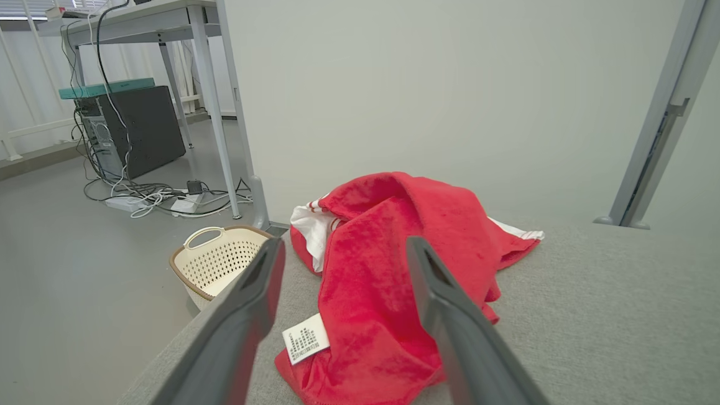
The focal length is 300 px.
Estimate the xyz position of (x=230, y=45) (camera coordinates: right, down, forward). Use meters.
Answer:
(-0.344, -0.420, 0.828)

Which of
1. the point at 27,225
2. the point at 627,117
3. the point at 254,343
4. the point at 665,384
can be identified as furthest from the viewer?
the point at 27,225

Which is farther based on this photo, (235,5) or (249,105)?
(249,105)

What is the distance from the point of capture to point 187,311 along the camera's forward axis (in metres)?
0.82

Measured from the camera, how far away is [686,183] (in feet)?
2.04

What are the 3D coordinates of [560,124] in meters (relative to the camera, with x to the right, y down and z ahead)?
(0.431, -0.166, 0.667)

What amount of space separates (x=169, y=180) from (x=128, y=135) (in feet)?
1.00

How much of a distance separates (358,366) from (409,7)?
72.3 centimetres

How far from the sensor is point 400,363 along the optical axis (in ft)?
0.62

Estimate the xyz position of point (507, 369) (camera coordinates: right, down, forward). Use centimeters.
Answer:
(3.0, 3.4, 5.9)

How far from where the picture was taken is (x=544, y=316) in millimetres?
256

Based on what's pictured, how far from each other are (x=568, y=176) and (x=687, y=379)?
591 millimetres

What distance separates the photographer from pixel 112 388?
62.4cm

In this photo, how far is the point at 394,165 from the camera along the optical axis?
2.730 ft

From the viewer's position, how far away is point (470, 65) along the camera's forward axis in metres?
0.68

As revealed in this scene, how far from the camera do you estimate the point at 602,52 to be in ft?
1.96

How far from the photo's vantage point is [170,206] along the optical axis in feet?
4.73

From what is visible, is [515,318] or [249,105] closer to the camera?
[515,318]

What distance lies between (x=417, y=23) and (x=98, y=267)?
1.29m

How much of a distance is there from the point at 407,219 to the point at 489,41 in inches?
23.63

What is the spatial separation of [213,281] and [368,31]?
77.3cm

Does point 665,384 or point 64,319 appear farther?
point 64,319

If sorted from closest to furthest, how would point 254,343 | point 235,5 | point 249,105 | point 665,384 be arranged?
point 254,343 → point 665,384 → point 235,5 → point 249,105
